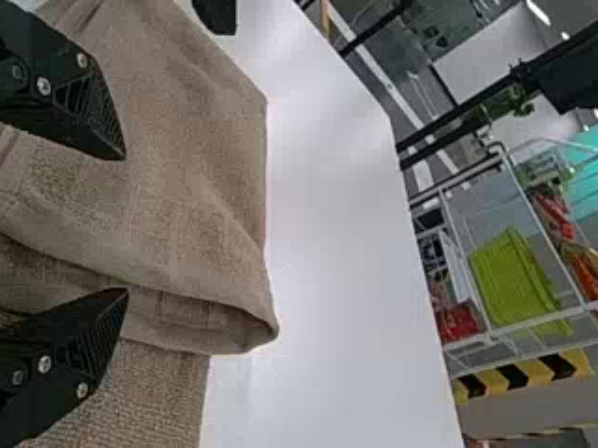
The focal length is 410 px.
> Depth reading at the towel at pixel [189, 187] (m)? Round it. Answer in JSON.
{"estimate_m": 0.26}
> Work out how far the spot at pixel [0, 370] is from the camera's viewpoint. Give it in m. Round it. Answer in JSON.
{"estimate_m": 0.10}
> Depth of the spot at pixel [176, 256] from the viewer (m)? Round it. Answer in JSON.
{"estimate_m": 0.22}
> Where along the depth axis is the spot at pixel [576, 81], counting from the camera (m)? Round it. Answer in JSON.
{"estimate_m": 1.78}
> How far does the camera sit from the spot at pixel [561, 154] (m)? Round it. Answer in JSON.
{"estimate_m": 1.66}
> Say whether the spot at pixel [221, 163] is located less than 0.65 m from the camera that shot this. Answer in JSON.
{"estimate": true}
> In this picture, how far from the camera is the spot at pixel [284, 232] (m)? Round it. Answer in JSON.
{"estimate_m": 0.35}
